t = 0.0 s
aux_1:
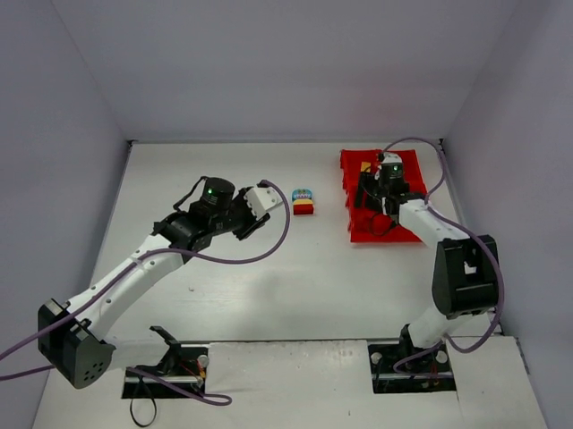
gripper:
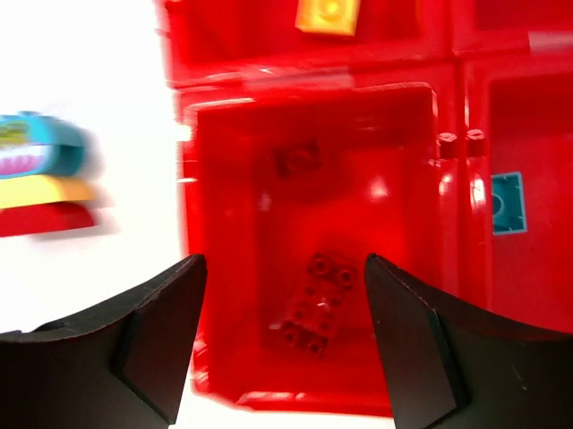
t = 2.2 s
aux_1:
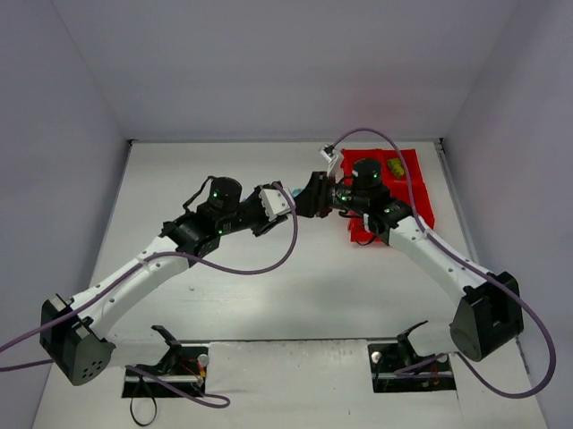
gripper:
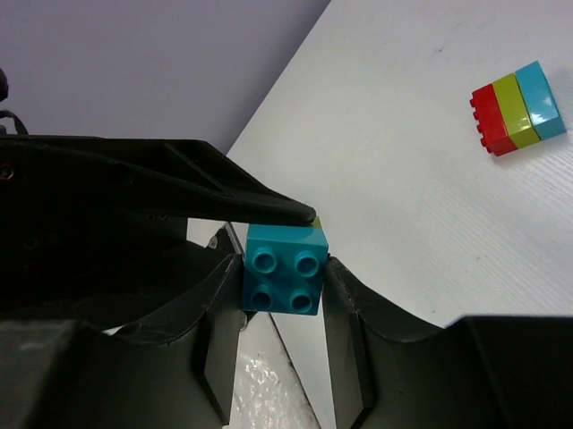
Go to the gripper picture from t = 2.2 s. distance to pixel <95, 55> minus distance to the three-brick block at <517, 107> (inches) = 10.6
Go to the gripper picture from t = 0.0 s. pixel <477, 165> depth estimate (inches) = 5.3
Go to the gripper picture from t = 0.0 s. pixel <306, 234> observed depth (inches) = 8.9
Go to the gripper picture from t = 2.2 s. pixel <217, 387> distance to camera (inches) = 3.4
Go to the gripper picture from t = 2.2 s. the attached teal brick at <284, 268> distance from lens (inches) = 5.3
